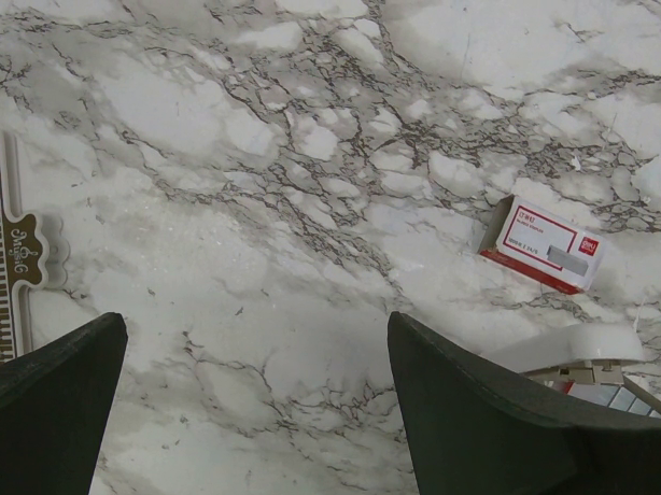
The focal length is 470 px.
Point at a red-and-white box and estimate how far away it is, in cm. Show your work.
Pixel: (534, 242)
Edges: (490, 222), (597, 270)
Size in pixels = sqrt((597 - 490)^2 + (270 - 222)^2) = 117 px
Actual size ≈ 7.3 cm
Distance from the camera = focal length * actual size / size in pixels = 470 * 7.3 / 117 = 29.3 cm
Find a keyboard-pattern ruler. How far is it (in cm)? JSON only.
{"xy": [15, 241], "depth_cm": 26.7}
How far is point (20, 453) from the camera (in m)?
0.087
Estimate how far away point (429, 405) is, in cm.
11.0
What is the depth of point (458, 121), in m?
0.300
